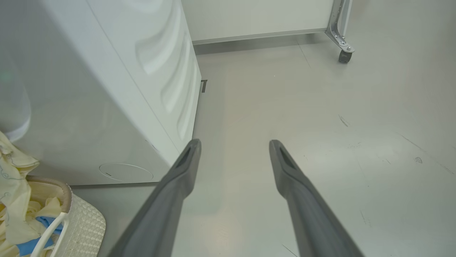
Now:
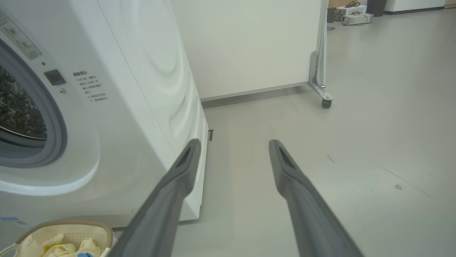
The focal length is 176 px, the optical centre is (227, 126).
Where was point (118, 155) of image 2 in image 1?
[51, 95]
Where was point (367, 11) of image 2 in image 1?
out of view
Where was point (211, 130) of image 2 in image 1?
[204, 81]
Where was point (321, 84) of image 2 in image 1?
[341, 33]
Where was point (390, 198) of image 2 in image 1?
[408, 171]
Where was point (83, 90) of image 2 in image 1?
out of view
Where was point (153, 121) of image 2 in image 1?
[100, 42]
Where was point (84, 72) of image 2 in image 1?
out of view
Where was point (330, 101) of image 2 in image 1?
[350, 54]
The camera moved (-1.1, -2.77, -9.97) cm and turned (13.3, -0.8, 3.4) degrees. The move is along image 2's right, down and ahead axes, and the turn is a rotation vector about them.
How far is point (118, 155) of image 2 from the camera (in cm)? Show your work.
Same point in image 1: (51, 95)
Lens distortion: too large to triangulate
Depth by eye ≈ 29.3 cm
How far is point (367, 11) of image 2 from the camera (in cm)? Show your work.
Same point in image 1: out of view, so can't triangulate
Depth by eye ≈ 204.0 cm
